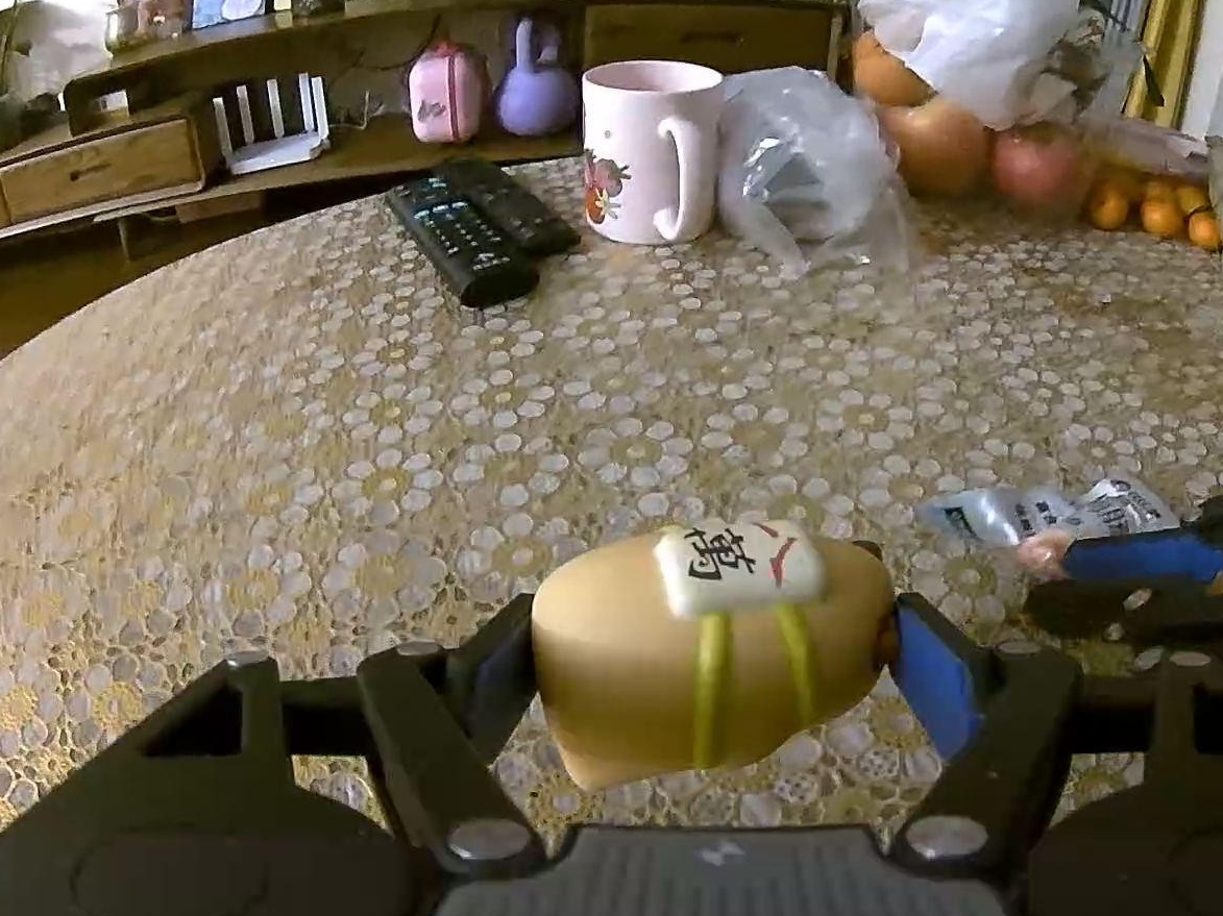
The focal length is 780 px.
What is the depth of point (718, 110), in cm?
41.5
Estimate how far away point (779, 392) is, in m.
0.340
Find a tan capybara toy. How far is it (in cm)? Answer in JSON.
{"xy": [683, 647], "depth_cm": 11.8}
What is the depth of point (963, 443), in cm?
32.0
